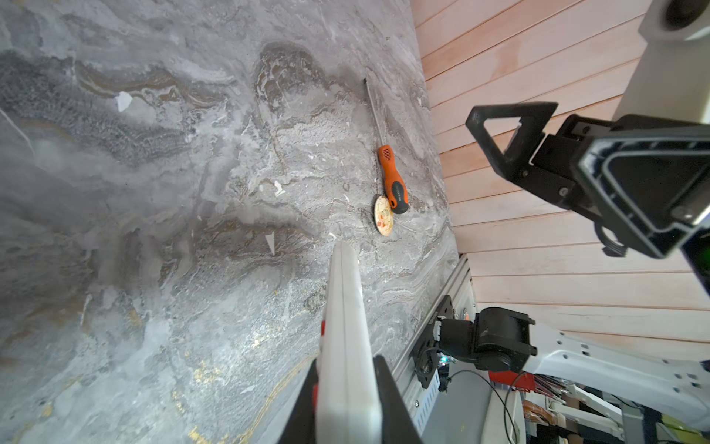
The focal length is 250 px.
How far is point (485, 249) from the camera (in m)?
0.703
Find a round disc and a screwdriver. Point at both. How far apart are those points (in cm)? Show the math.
Round disc: pixel (383, 210), depth ≈ 37.2 cm
Screwdriver: pixel (395, 190), depth ≈ 38.0 cm
Gap in the image plane ≈ 3.6 cm
Depth gap = 38.0 - 37.2 = 0.8 cm
Total distance = sqrt(gap in the image plane^2 + depth gap^2) = sqrt(3.6^2 + 0.8^2) = 3.7 cm
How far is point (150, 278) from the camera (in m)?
0.157
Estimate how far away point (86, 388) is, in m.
0.131
